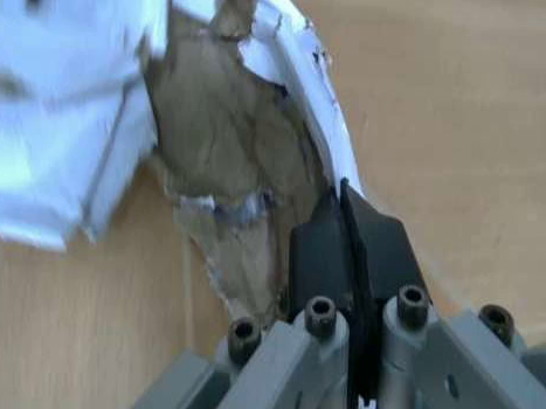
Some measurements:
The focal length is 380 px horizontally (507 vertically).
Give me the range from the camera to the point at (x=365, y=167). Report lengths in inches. Around 6.8 in.
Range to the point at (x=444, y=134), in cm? Around 18.7 cm.
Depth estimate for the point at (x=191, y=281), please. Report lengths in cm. Around 14.8 cm.
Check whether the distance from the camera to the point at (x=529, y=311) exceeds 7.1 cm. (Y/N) Y.
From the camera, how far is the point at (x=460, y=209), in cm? Around 18.0 cm.
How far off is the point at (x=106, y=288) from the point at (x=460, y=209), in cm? Around 15.9 cm.
